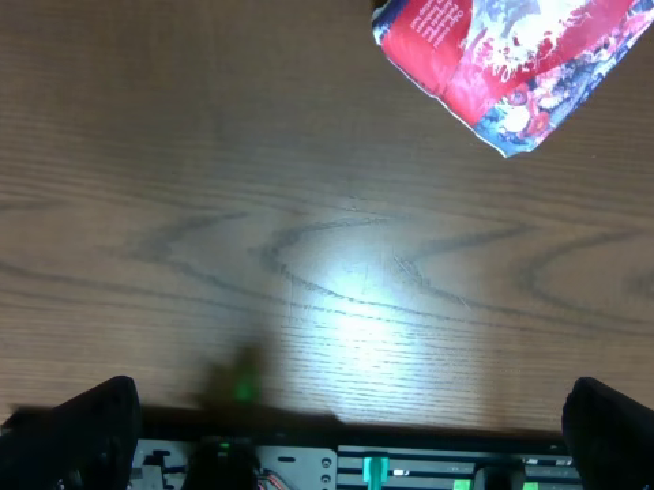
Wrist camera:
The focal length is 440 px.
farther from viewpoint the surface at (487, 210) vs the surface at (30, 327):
the surface at (30, 327)
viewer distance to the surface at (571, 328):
36.2 cm
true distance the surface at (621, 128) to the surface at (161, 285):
37.4 cm
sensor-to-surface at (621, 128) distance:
30.6 cm
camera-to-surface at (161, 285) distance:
37.2 cm
